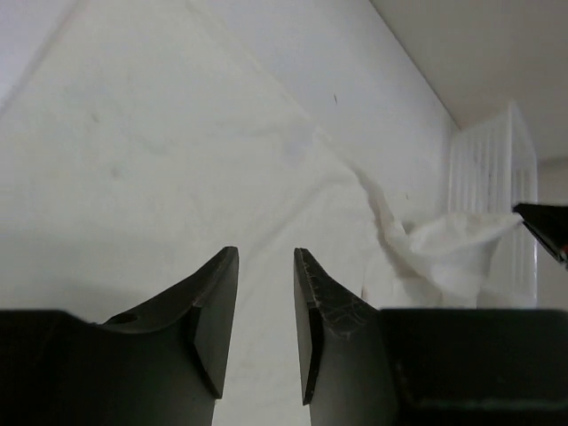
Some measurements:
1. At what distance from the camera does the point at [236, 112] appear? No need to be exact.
Somewhere near 11 inches.
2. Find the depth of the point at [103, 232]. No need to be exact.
Approximately 8 inches.
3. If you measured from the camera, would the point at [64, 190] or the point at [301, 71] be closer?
The point at [64, 190] is closest.
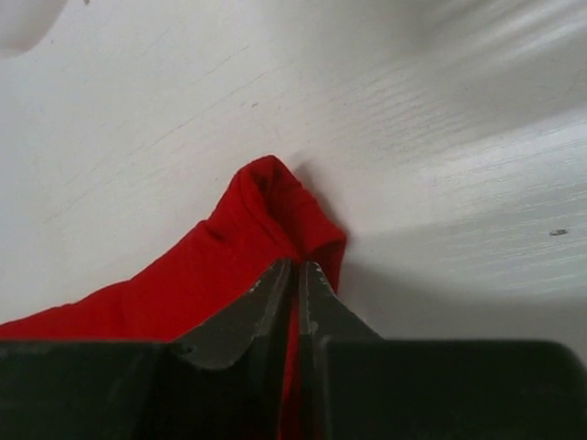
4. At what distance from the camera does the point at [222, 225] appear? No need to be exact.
Somewhere near 7 inches.
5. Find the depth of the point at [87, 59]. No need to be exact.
Approximately 11 inches.
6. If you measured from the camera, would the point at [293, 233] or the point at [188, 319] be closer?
The point at [293, 233] is closest.
